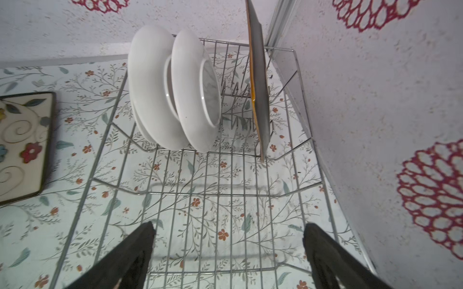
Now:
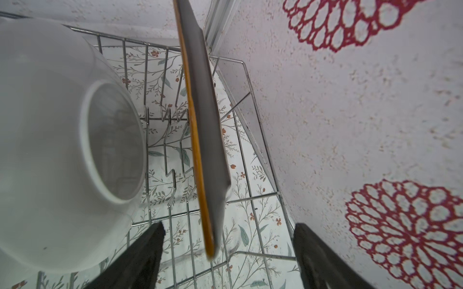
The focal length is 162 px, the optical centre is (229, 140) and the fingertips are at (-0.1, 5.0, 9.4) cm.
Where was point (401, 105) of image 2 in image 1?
[447, 62]
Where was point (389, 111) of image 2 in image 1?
[435, 71]
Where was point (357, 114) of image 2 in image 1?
[404, 80]
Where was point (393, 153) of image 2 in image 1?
[444, 113]
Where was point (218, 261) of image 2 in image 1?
[262, 198]
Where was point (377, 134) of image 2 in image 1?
[426, 97]
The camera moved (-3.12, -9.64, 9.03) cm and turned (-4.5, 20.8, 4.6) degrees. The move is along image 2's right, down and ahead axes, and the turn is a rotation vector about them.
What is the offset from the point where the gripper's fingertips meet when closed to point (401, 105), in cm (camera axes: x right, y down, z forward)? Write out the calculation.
Same point in image 1: (447, 62)
Lens distortion: small
With the camera's turn undone = (447, 62) rotated by (4.5, -20.8, -4.6) degrees = (332, 61)
Parallax in x = 332 - 401 = -69 px
Pixels from centre = 332 - 229 = 103 px
Depth = (focal length * move right - pixels from centre * move ahead) / parallax = (162 * (-3.12) - 103 * 9.03) / (-69) = (-505.44 - 930.09) / (-69) = -1435.53 / (-69) = 20.8 cm
Right of the camera: about 22.1 cm
Down from the camera: about -4.3 cm
From the fingertips = (right, down, depth) - fingertips = (22.1, -4.3, 20.8) - (-0.1, 5.0, 9.4) = (22.2, -9.3, 11.4) cm
Is that point where the fingertips would close? no
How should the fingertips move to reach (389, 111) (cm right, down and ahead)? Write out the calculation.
Same point in image 1: (435, 71)
Lens distortion: small
With the camera's turn undone = (435, 71) rotated by (4.5, -20.8, -4.6) degrees = (326, 67)
Parallax in x = 326 - 389 = -63 px
Pixels from centre = 326 - 229 = 97 px
Depth = (focal length * move right - pixels from centre * move ahead) / parallax = (162 * (-3.12) - 97 * 9.03) / (-63) = (-505.44 - 875.91) / (-63) = -1381.35 / (-63) = 21.9 cm
Right of the camera: about 21.6 cm
Down from the camera: about -3.7 cm
From the fingertips = (right, down, depth) - fingertips = (21.6, -3.7, 21.9) - (-0.1, 5.0, 9.4) = (21.7, -8.7, 12.5) cm
Is that point where the fingertips would close? no
